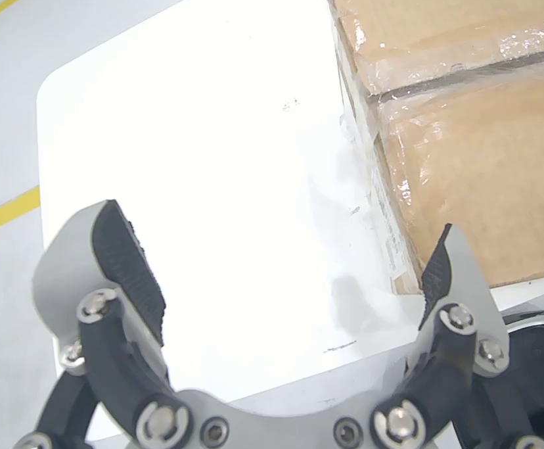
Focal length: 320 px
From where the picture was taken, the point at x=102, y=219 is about 4.0 inches away.
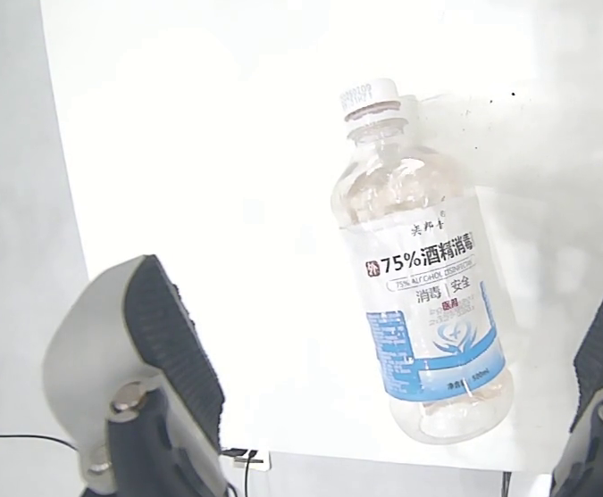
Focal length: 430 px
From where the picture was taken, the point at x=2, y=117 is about 47.7 inches away.
